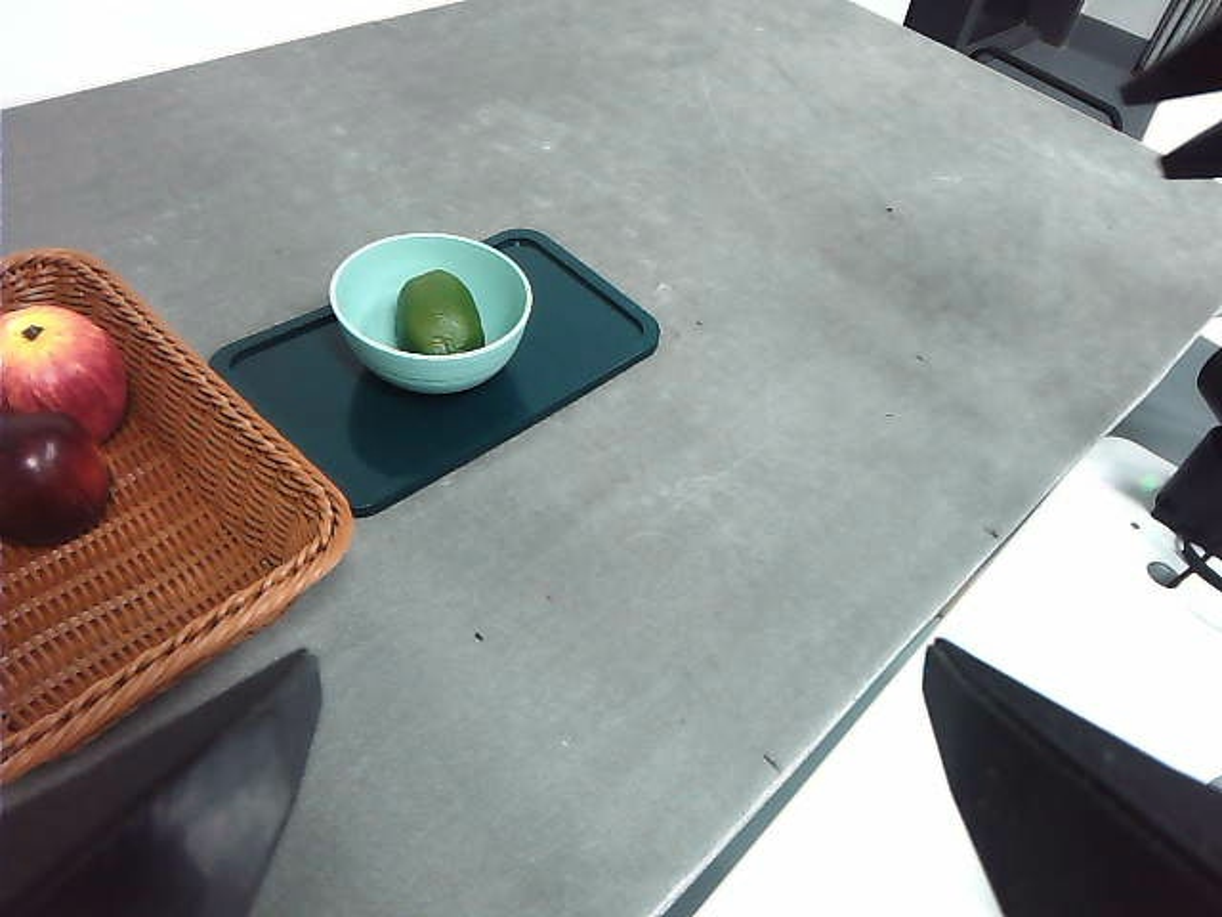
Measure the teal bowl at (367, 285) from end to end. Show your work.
Real size ≈ 11.8 cm
Endpoints: (335, 313), (529, 313)
Size in the image = 529 - 335 = 194 px
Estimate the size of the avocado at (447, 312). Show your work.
Real size ≈ 5.1 cm
Endpoints: (396, 312), (478, 312)
Size in the image = 478 - 396 = 82 px
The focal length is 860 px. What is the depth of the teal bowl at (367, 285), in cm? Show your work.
Depth = focal length · real size / size in the image = 860 · 11.8 / 194 = 52.3 cm
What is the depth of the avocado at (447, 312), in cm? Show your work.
Depth = focal length · real size / size in the image = 860 · 5.1 / 82 = 53.5 cm
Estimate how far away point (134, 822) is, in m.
0.083
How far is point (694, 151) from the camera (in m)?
0.806
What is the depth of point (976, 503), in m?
0.557
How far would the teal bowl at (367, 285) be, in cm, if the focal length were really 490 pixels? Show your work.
Depth = focal length · real size / size in the image = 490 · 11.8 / 194 = 29.8 cm
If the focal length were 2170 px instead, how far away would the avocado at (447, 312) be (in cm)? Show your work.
Depth = focal length · real size / size in the image = 2170 · 5.1 / 82 = 135.0 cm
